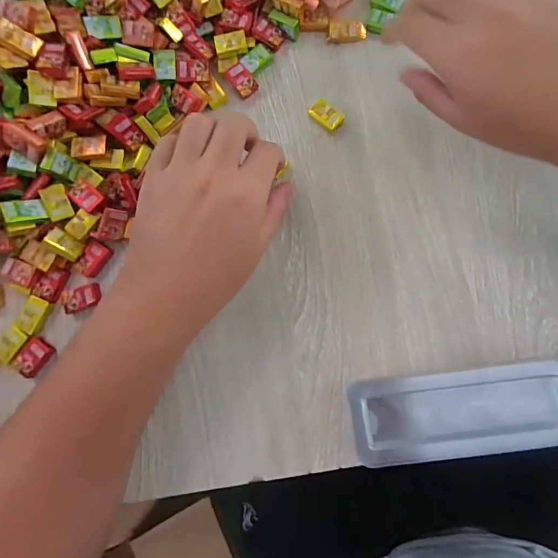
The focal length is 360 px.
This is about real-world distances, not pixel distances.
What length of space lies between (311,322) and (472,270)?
0.128m

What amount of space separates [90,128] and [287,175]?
16.3 cm

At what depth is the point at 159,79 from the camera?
28.0 cm

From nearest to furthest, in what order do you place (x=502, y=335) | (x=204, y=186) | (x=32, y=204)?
1. (x=204, y=186)
2. (x=502, y=335)
3. (x=32, y=204)

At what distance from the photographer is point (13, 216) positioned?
0.273m

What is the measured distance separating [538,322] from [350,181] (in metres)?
0.173

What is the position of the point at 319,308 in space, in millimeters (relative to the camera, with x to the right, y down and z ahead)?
(33, 21, 275)

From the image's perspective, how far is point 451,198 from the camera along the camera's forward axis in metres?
0.266

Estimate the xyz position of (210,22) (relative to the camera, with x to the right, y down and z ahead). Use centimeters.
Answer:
(-5.9, -22.5, 29.4)

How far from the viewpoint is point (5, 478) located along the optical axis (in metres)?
0.223

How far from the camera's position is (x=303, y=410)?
27.1 centimetres

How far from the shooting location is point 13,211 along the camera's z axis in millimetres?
274

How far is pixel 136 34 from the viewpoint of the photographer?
0.273 meters

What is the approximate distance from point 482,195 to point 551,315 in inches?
3.97

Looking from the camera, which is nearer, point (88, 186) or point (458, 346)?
point (458, 346)

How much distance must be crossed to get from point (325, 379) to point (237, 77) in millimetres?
248

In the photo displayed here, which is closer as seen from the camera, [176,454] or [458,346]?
[458,346]

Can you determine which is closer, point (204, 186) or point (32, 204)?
point (204, 186)

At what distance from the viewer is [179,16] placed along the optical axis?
279 mm

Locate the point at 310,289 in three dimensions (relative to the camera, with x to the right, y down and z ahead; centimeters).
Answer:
(2.6, 0.6, 27.7)

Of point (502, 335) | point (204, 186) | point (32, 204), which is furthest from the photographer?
point (32, 204)

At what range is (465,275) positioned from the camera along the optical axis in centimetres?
26.1

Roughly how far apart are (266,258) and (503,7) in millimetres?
217
